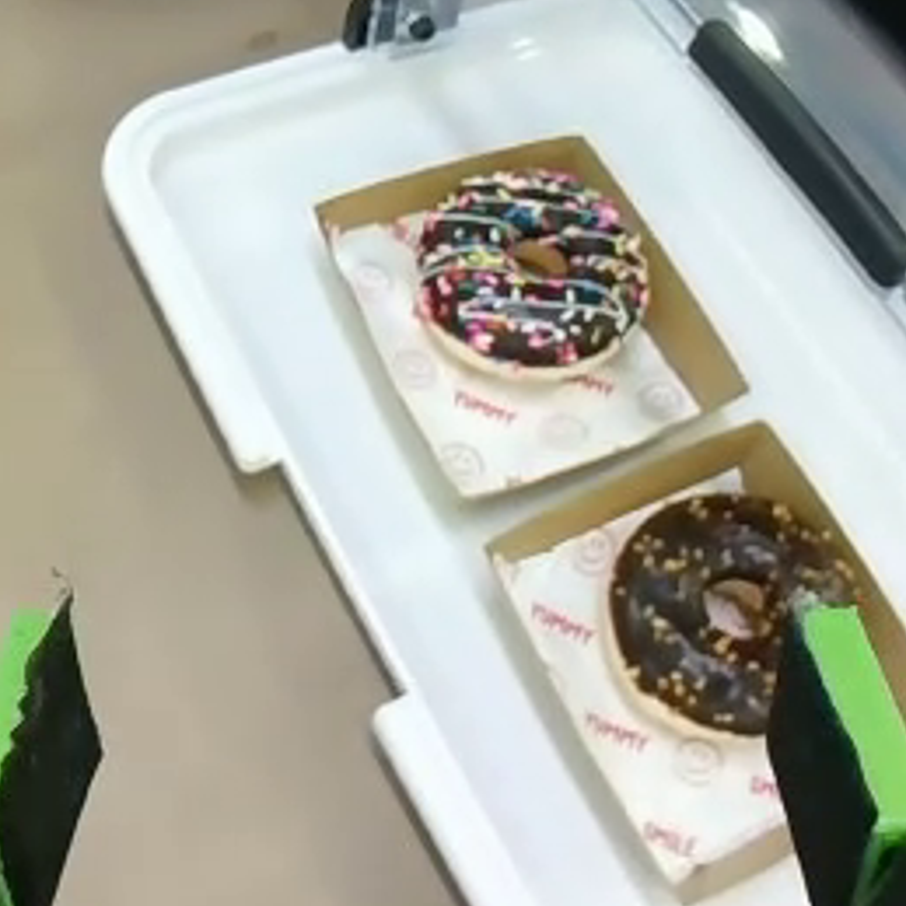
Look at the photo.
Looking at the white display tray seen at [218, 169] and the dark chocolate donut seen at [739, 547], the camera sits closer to the dark chocolate donut.
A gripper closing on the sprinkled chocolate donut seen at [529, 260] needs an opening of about 9.1 cm.
